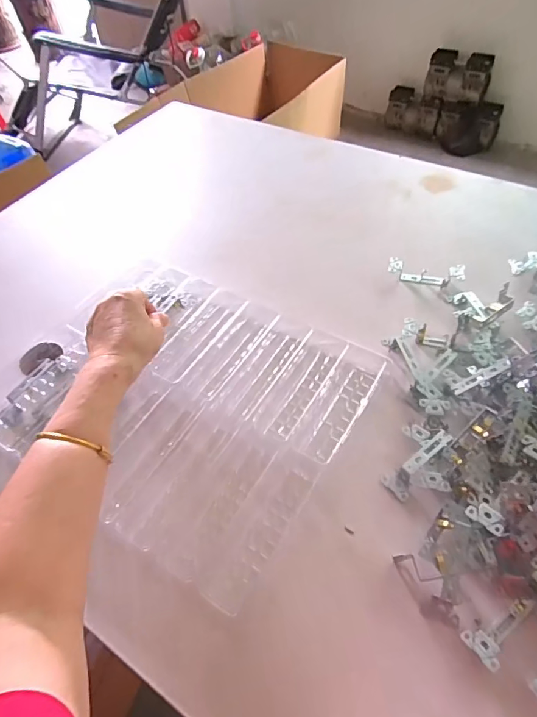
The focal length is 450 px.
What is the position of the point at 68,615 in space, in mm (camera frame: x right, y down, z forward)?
(-144, 185, 323)

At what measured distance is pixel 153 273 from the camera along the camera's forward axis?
0.71m

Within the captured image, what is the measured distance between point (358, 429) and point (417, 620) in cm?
19.4

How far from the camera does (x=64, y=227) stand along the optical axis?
841mm

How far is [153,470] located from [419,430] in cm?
30.5

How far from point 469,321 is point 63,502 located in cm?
51.3

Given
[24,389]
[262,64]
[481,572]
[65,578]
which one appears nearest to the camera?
[65,578]

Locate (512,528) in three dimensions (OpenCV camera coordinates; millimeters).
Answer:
(233, 162, 428)

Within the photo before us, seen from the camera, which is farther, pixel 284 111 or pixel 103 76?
pixel 103 76

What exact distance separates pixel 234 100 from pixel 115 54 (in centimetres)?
65.5

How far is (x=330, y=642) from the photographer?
408 mm

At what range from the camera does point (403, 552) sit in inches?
17.45

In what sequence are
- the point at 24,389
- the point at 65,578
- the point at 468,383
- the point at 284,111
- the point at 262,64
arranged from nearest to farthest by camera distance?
the point at 65,578 < the point at 468,383 < the point at 24,389 < the point at 284,111 < the point at 262,64

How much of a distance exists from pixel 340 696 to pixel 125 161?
3.115ft

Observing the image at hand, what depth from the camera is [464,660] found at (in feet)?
1.25

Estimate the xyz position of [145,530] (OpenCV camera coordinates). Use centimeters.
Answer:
(-12.9, 17.9, 46.9)

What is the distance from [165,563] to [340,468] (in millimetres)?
206

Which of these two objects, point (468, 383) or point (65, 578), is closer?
point (65, 578)

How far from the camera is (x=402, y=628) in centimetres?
40.6

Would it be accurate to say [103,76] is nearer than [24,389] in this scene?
No

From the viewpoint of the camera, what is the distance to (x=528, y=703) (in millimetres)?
362

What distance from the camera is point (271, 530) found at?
46.3cm

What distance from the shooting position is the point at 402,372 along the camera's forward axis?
1.894 feet
